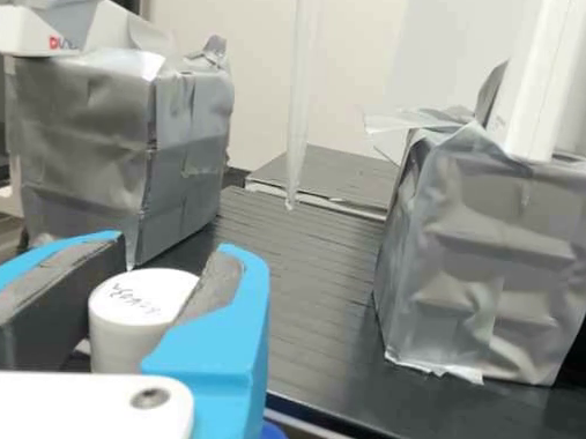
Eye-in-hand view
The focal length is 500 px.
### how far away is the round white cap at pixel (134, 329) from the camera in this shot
11 cm

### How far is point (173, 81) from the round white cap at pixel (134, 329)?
21 cm

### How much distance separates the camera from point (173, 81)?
29 cm

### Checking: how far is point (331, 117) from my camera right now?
113 cm

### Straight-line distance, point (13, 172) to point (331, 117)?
86 cm

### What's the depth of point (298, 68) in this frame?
24 cm

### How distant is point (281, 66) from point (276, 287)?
91 cm

